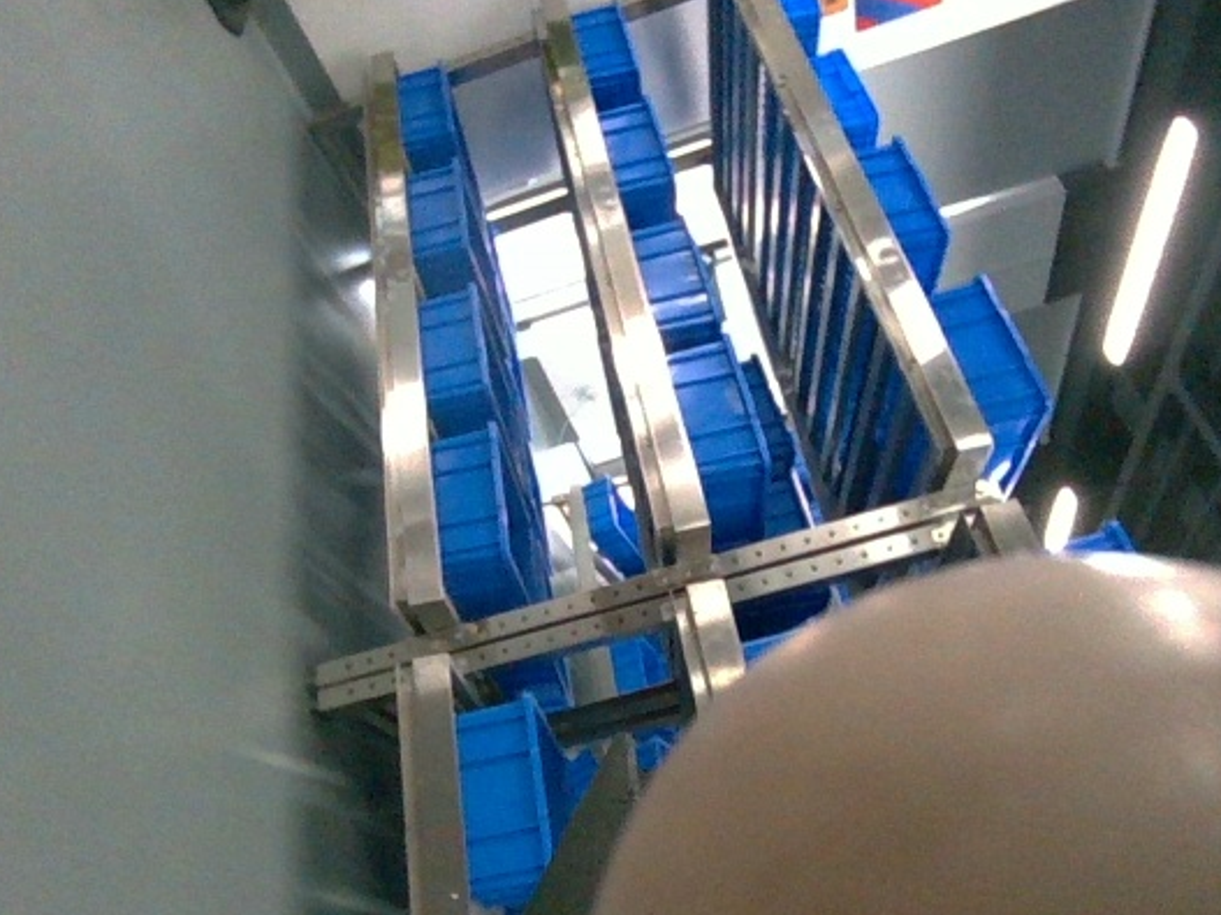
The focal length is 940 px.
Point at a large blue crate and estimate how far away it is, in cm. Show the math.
Pixel: (728, 443)
Edges: (693, 452), (762, 434)
Span in pixels = √((762 - 693)² + (452 - 434)²) = 71 px
Real span ≈ 13.7 cm
Distance = focal length × real span / span in pixels = 940 × 13.7 / 71 = 181.4 cm
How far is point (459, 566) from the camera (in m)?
1.847
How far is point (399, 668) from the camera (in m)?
1.750
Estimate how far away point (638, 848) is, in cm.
7.7
